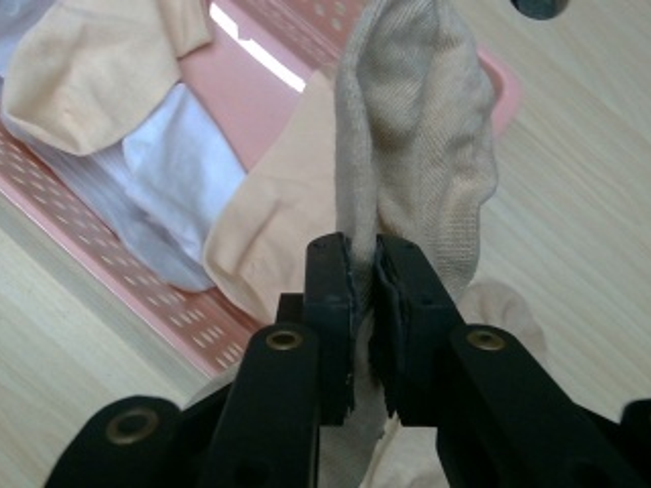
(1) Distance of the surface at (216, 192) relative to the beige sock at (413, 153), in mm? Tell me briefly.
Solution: Close to 176 mm.
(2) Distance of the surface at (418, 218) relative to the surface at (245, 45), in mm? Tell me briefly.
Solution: Close to 225 mm.
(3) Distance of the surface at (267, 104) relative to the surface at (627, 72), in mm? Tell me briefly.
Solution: Close to 264 mm.
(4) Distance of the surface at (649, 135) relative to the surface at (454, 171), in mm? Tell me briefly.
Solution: Close to 276 mm.
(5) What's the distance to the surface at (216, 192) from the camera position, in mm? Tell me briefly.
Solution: About 279 mm from the camera.
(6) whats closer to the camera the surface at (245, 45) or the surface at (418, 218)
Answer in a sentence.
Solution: The surface at (418, 218) is nearer the lens.
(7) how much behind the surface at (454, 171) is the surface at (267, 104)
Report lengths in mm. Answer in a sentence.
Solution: It's 161 mm deeper.
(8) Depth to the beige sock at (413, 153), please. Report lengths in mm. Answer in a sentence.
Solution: I'd estimate 132 mm.
